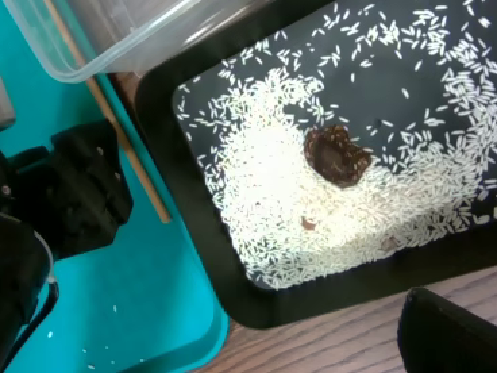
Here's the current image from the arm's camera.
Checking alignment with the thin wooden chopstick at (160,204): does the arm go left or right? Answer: Left
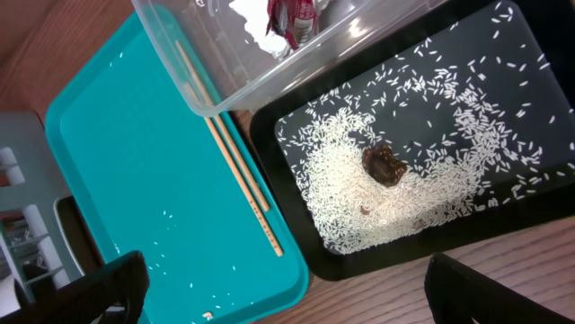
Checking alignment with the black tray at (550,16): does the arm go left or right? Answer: Right
